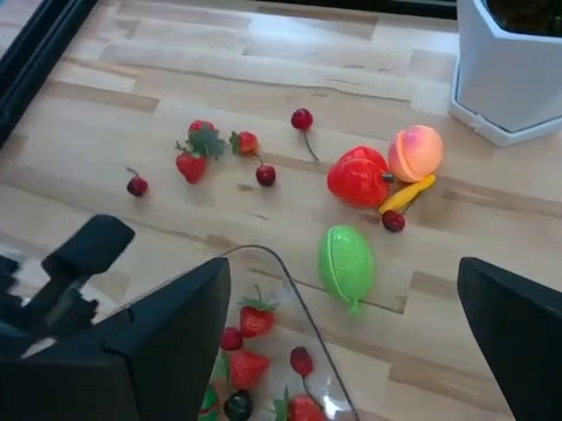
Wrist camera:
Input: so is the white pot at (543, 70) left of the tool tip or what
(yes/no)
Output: no
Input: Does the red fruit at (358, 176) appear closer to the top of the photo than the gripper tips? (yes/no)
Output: yes
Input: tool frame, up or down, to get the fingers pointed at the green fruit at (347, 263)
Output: down
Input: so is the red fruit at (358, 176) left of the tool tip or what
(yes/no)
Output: no
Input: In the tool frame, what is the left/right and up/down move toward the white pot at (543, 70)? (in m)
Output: right 0.163 m and up 0.052 m
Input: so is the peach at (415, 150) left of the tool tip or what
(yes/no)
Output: no
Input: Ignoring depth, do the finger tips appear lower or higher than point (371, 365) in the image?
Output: higher
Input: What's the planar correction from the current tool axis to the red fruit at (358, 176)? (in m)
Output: right 0.026 m and down 0.043 m
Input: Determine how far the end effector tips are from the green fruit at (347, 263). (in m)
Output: 0.228 m
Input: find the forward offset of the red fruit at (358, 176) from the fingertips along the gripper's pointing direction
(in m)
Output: 0.251 m
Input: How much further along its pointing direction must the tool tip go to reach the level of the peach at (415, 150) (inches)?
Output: 10.6 in
